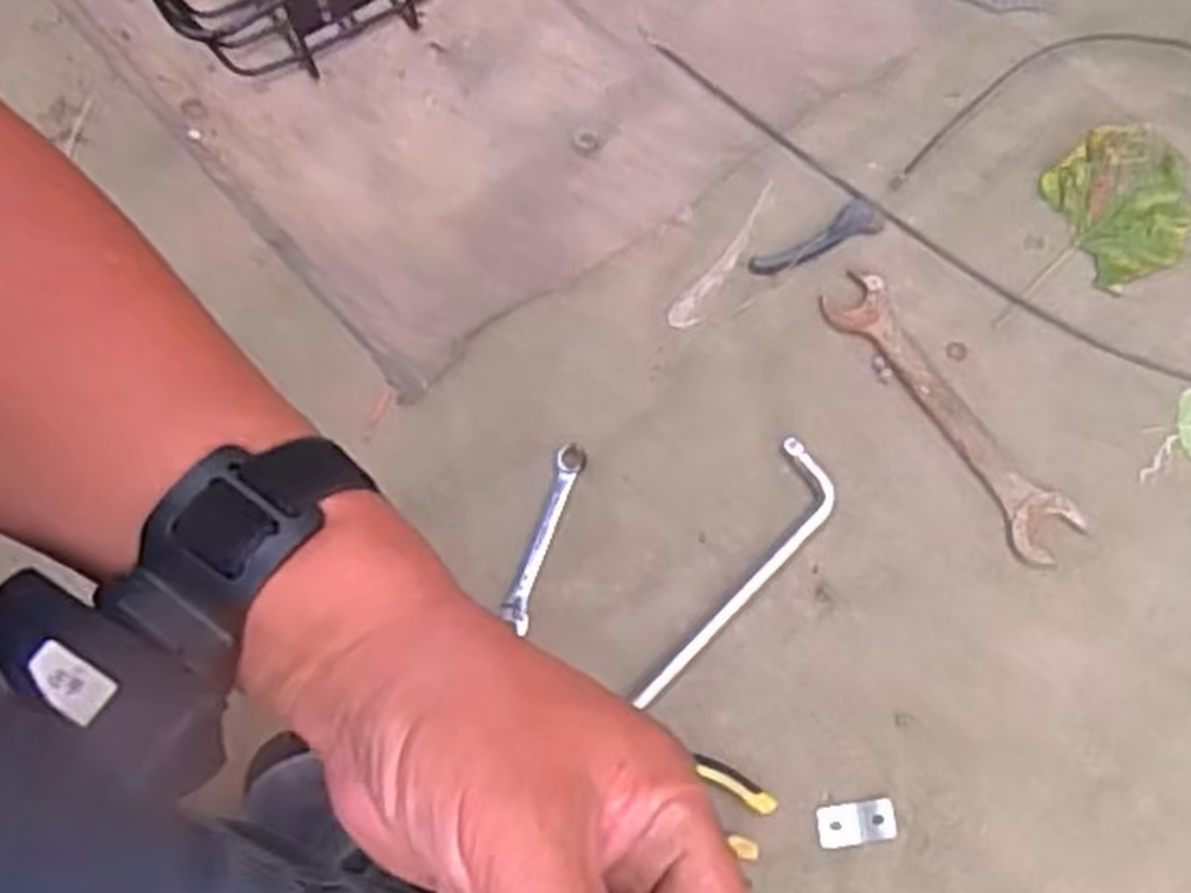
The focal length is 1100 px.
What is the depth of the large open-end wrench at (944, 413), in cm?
85.5
